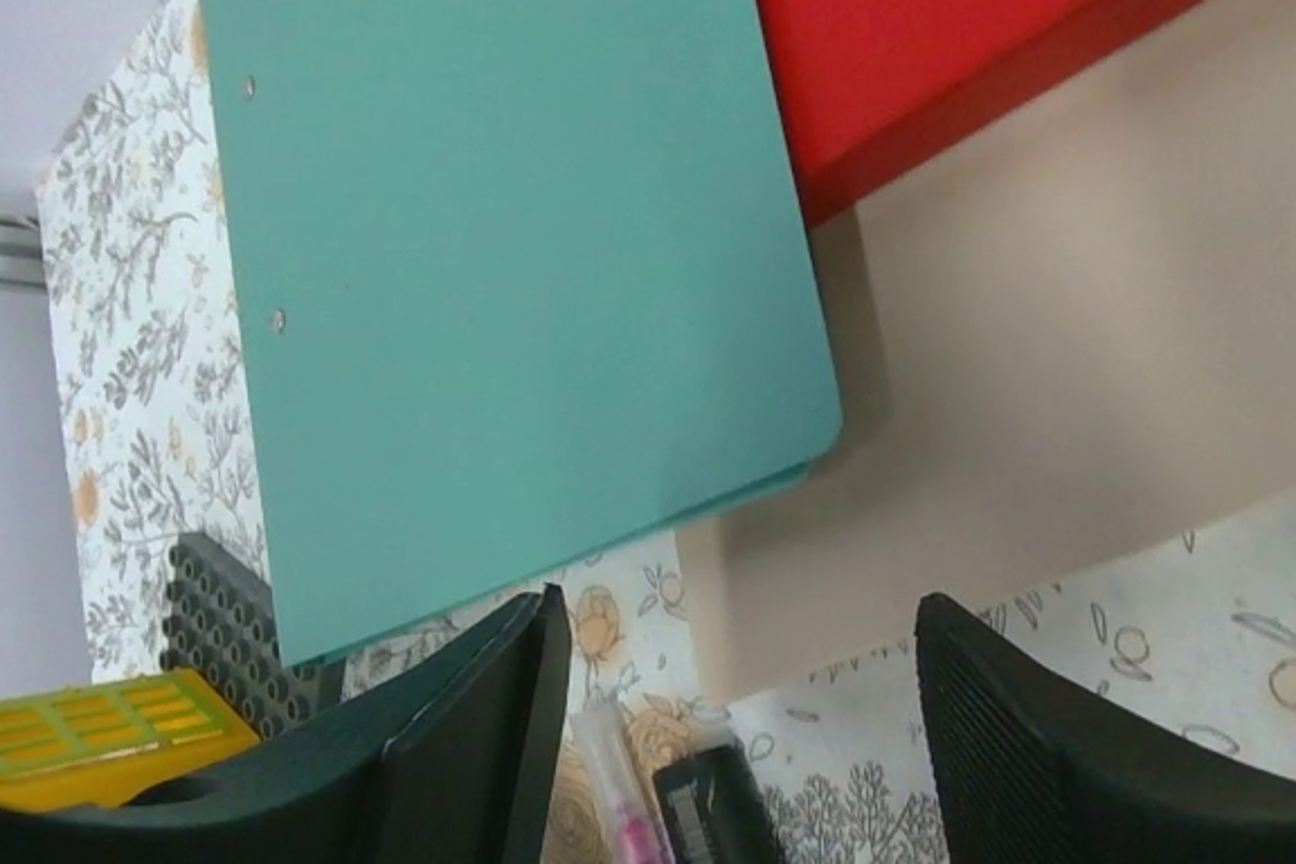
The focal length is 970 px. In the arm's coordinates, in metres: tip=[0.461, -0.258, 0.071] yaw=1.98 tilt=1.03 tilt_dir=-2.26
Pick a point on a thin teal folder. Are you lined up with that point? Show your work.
Thin teal folder: at (538, 367)
Where the gripper would land, going straight down: (916, 573)
Offset right in the image: about -0.084 m
Offset up in the image: about 0.045 m
Image right, in the arm's axes = (cos(yaw), sin(yaw)) = (cos(1.98), sin(1.98)) = (-0.398, 0.917)
Image up, in the arm's axes = (-sin(yaw), cos(yaw)) = (-0.917, -0.398)
Move = offset right * image right + offset up * image up = -0.084 * (-0.398, 0.917) + 0.045 * (-0.917, -0.398) = (-0.008, -0.095) m
Goal = tip + move = (0.461, -0.258) + (-0.008, -0.095) = (0.453, -0.353) m
Length of the move = sqrt((-0.008)^2 + (-0.095)^2) = 0.095 m
Lined up (within 0.02 m)? 0.095 >= 0.02, so no
